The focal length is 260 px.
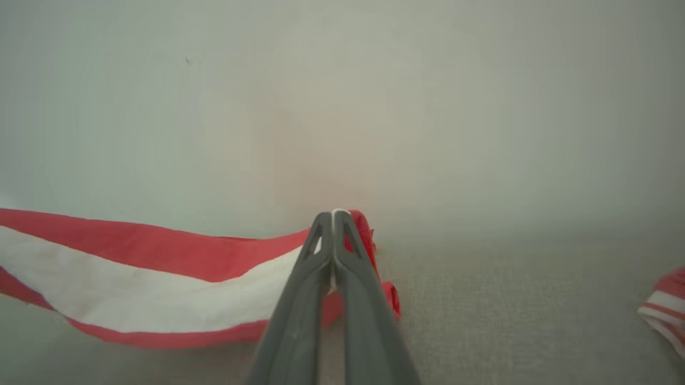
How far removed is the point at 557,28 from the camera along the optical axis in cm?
24.3

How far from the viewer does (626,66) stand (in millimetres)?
242

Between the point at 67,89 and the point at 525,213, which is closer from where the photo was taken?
the point at 525,213

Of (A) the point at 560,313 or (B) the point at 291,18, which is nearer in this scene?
(A) the point at 560,313

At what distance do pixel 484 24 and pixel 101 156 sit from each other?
2.174 feet

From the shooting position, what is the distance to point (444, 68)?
0.937ft

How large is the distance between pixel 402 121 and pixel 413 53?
7.6cm

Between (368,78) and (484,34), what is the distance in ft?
0.41

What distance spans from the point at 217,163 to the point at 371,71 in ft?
0.94

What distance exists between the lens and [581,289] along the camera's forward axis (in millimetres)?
204

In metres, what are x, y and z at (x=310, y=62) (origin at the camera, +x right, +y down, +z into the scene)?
(-0.037, -0.156, 0.316)

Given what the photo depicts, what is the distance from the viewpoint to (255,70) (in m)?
0.34

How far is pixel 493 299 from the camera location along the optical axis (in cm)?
21.7

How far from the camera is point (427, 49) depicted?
0.28 meters

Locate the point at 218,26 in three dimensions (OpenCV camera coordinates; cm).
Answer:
(-15.1, -20.5, 32.0)

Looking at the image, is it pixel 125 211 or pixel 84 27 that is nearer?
pixel 84 27

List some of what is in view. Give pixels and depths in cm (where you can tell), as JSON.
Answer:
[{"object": "pale wall", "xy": [343, 80], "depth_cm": 31.8}, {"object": "striped cloth", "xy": [663, 305]}]

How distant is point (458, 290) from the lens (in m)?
0.23
